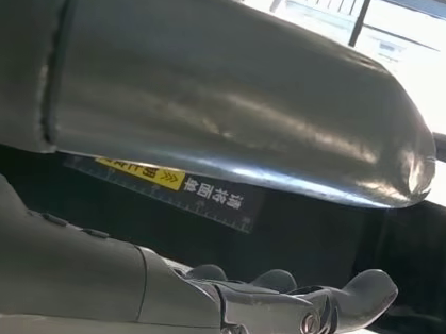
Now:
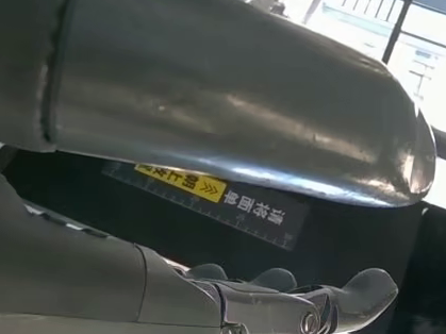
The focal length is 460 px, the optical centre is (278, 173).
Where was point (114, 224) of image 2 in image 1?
[76, 215]
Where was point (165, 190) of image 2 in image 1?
[126, 180]
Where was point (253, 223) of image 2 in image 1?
[213, 209]
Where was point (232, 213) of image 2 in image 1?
[192, 199]
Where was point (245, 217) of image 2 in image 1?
[204, 203]
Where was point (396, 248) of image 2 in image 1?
[350, 228]
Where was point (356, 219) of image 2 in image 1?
[312, 202]
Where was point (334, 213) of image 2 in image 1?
[291, 197]
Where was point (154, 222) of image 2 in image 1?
[116, 212]
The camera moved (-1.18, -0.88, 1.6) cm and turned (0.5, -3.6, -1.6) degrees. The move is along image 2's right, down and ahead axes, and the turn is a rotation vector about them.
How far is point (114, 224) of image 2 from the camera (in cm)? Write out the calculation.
Same point in image 1: (76, 215)
Lens distortion: small
With the camera's turn undone = (76, 215) rotated by (-0.5, 3.6, 1.6) degrees = (108, 213)
Shift in y = 213 − 224 = -11 px
Pixels from centre = 213 − 173 = 40 px
Depth = (focal length × move down − pixels from centre × move ahead) ÷ shift = (460 × (-0.88) − 40 × 1.6) ÷ (-11) = (-404.8 − 64) ÷ (-11) = -468.8 ÷ (-11) = 42.6 cm
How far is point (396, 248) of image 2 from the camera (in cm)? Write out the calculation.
Same point in image 1: (350, 228)
Lens distortion: small
With the camera's turn undone = (350, 228) rotated by (-0.5, 3.6, 1.6) degrees = (378, 235)
Shift in x = 378 − 396 = -18 px
Pixels from centre = 378 − 278 = 100 px
Depth = (focal length × move right − pixels from centre × move ahead) ÷ shift = (460 × (-1.18) − 100 × 1.6) ÷ (-18) = (-542.8 − 160) ÷ (-18) = -702.8 ÷ (-18) = 39.0 cm
